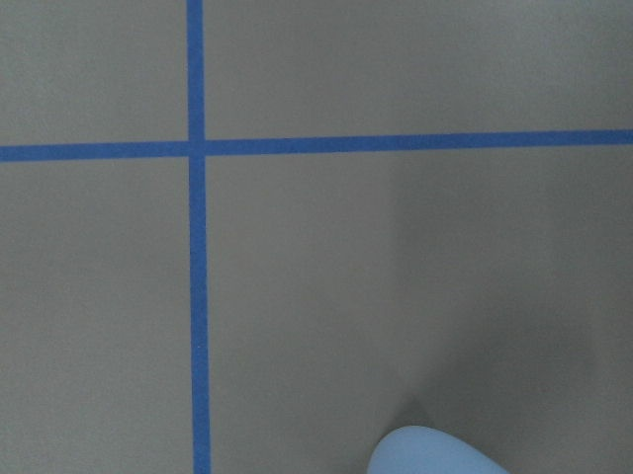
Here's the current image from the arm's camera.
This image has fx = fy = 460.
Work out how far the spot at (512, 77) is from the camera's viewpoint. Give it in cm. Approx. 30 cm.
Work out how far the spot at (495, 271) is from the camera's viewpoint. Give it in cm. Approx. 29 cm.
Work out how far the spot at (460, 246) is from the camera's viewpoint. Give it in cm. Approx. 29 cm.
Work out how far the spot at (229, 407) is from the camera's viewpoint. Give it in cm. Approx. 27 cm.
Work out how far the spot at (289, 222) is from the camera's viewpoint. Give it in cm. Approx. 28 cm.
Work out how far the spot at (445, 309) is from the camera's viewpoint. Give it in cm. Approx. 28 cm.
